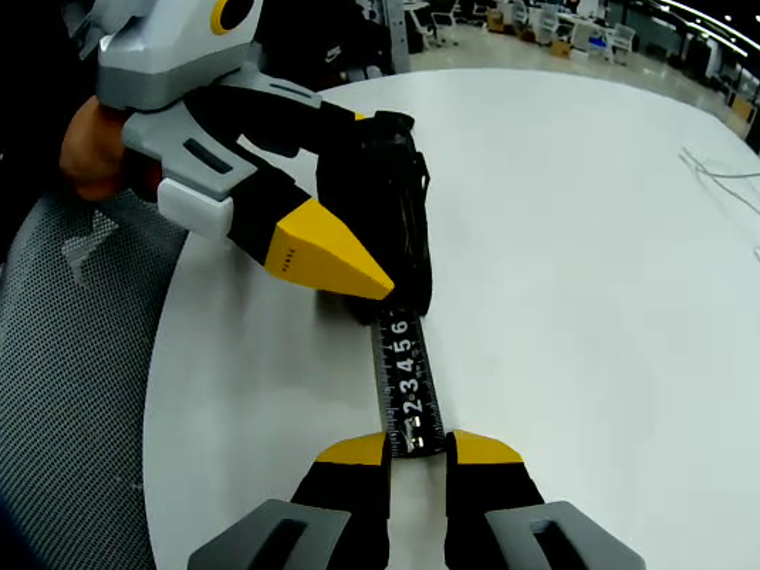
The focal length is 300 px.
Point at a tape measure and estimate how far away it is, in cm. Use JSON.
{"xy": [408, 401], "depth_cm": 11.6}
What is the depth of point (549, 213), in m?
0.186
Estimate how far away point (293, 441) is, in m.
0.124
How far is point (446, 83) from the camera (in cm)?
33.1
